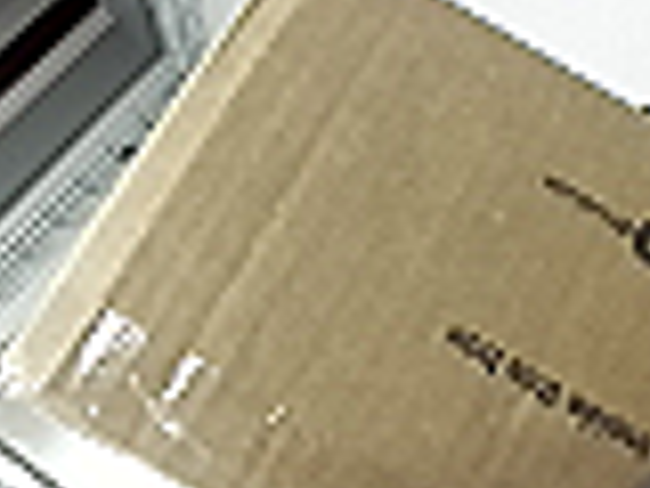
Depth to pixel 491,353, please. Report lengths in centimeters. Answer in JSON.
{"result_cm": 13.9}
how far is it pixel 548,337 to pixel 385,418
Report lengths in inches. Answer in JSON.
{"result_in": 1.5}
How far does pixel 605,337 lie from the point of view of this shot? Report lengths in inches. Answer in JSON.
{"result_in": 5.5}
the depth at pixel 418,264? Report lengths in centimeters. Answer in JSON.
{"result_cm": 14.1}
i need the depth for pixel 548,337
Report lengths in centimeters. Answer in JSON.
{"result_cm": 14.0}
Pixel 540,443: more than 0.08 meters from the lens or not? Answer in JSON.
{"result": true}
